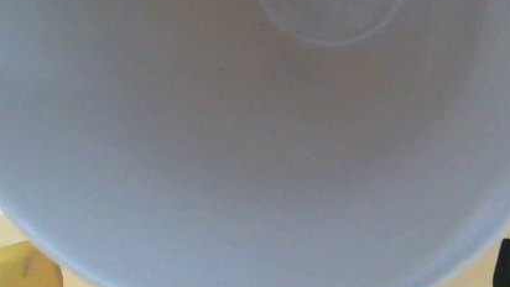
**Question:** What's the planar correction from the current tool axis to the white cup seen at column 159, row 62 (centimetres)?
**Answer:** left: 2.5 and up: 3.1

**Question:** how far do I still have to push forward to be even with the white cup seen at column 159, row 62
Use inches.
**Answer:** 1.0

